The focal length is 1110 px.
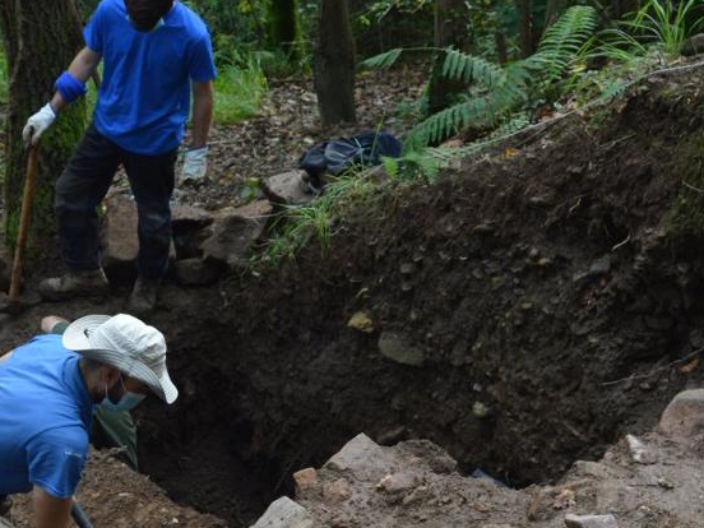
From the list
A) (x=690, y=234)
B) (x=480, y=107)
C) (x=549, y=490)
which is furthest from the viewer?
(x=480, y=107)

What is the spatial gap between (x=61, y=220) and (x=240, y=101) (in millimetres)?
2899

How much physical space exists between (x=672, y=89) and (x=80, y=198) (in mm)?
2993

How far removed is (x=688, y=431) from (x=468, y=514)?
0.77 meters

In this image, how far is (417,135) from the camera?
5819 millimetres

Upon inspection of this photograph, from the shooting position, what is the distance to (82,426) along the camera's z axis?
3652 millimetres

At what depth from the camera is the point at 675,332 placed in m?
4.87

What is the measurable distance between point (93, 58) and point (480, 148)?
2.06 metres

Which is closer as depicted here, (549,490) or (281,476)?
(549,490)

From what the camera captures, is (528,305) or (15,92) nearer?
(528,305)

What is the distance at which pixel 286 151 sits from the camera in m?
7.67

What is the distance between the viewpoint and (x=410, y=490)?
3.74m

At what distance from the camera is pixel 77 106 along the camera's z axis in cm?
628

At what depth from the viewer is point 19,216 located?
6282mm

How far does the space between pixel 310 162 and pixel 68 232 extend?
4.80 ft

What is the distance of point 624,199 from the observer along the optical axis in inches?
195

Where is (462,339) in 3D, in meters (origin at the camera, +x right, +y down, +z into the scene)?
(0.52, 0.37, 5.41)

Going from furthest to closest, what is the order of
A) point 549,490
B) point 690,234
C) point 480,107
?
1. point 480,107
2. point 690,234
3. point 549,490

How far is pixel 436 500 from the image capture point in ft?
12.0

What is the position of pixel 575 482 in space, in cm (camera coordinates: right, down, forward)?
(69, 68, 352)

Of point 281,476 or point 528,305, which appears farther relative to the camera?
point 281,476

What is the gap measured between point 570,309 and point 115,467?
2.24 m

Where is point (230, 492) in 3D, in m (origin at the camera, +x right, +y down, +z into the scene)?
(-0.69, 1.30, 6.20)
